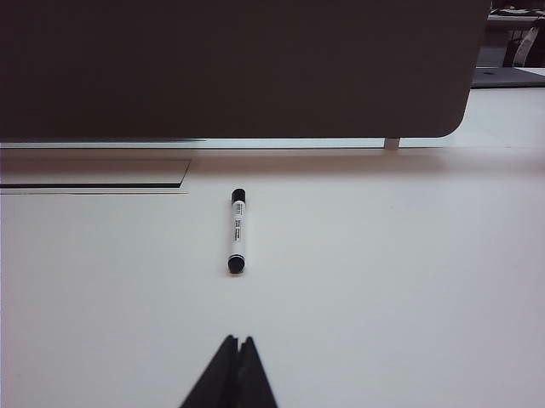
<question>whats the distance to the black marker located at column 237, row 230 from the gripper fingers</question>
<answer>I estimate 29.5 centimeters.</answer>
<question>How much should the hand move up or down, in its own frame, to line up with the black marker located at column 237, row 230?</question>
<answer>You'd move 14.5 centimeters down.</answer>
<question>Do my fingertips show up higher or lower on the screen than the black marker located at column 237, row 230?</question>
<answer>The fingertips are lower in the frame.</answer>
